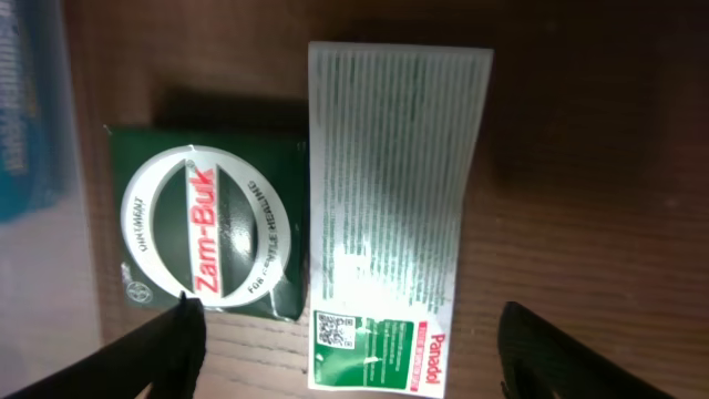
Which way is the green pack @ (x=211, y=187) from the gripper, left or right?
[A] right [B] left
B

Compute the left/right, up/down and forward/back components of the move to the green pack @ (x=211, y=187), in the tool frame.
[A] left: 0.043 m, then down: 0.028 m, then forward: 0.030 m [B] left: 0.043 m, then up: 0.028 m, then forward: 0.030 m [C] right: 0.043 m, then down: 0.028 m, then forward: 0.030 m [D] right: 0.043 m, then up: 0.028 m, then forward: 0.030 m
B

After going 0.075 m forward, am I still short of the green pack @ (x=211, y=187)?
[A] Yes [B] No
B

